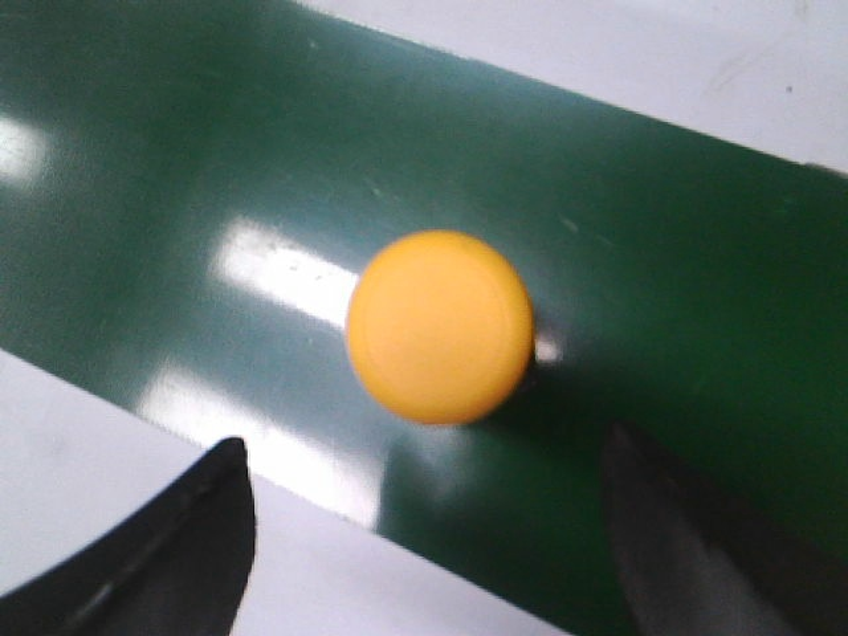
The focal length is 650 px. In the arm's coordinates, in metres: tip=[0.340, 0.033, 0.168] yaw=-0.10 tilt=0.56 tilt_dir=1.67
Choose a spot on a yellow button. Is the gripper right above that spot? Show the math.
Yellow button: pixel (440, 312)
Going straight down, the gripper lands at: (469, 460)
Gap right in the picture ≈ 0.001 m
Gap up in the picture ≈ 0.030 m
Picture right, in the arm's axes = (cos(yaw), sin(yaw)) = (cos(-0.10), sin(-0.10)) = (0.995, -0.100)
Picture up, in the arm's axes = (-sin(yaw), cos(yaw)) = (0.100, 0.995)
Move = gap right × picture right + gap up × picture up = 0.001 × (0.995, -0.100) + 0.030 × (0.100, 0.995) = (0.004, 0.030) m
New position = tip + move = (0.340, 0.033) + (0.004, 0.030) = (0.344, 0.063) m
Distance to move = √(0.004² + 0.030²) = 0.030 m
Lined up (within 0.02 m)? 0.030 ≥ 0.02, so no
